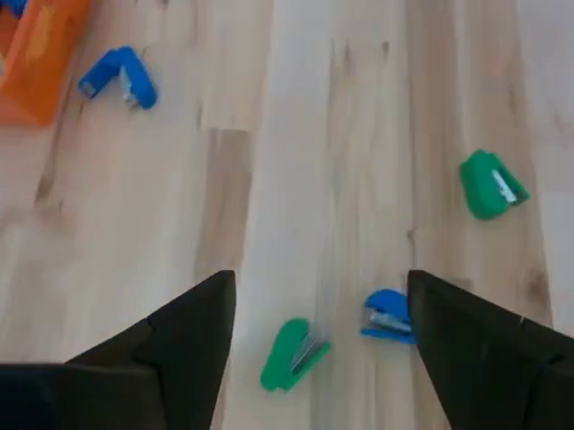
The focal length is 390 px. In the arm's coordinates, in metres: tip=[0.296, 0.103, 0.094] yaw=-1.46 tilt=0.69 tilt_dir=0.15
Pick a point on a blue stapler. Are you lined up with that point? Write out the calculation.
Blue stapler: at (388, 324)
Going straight down, the gripper lands at: (315, 318)
Offset right in the picture ≈ 0.037 m
Offset up in the picture ≈ -0.004 m
Picture right, in the arm's axes = (cos(yaw), sin(yaw)) = (cos(-1.46), sin(-1.46)) = (0.111, -0.994)
Picture up, in the arm's axes = (-sin(yaw), cos(yaw)) = (0.994, 0.111)
Move = offset right × picture right + offset up × picture up = 0.037 × (0.111, -0.994) + (-0.004) × (0.994, 0.111) = (0.000, -0.037) m
Goal = tip + move = (0.296, 0.103) + (0.000, -0.037) = (0.296, 0.066) m
Length of the move = √(0.000² + (-0.037)²) = 0.037 m
Lined up (within 0.02 m)? 0.037 ≥ 0.02, so no
